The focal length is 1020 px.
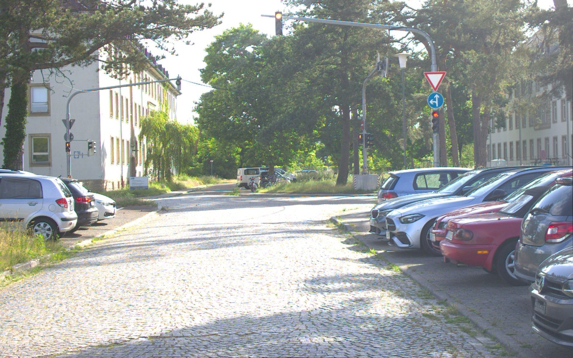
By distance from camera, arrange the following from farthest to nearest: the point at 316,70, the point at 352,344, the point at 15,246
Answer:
the point at 316,70 > the point at 15,246 > the point at 352,344

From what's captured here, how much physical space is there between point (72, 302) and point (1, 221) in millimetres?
7764

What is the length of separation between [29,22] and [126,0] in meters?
4.91

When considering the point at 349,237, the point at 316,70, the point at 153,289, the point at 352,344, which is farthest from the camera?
the point at 316,70

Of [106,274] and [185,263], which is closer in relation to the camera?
[106,274]

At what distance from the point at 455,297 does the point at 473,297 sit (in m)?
0.23

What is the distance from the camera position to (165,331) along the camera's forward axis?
9697mm

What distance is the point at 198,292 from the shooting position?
1248 cm

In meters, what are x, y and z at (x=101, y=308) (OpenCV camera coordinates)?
(-2.02, 1.46, 11.31)

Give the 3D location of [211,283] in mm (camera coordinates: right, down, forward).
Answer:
(-960, 1410, 13433)

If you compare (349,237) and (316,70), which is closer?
(349,237)

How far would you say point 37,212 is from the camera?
2184 centimetres

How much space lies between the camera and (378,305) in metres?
11.5

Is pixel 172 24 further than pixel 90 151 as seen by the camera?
No

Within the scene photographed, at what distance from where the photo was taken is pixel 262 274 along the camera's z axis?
14652 mm

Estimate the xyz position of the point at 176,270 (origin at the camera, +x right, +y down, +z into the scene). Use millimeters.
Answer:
(-1628, 1412, 15350)

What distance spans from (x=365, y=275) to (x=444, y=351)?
236 inches

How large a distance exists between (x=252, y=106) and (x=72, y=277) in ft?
204

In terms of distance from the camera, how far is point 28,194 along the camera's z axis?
21.9 meters

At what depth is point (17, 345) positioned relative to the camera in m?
9.02

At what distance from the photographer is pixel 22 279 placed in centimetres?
1519

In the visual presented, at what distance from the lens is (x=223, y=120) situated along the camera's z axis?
79.6m

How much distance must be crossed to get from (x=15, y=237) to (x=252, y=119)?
5849cm
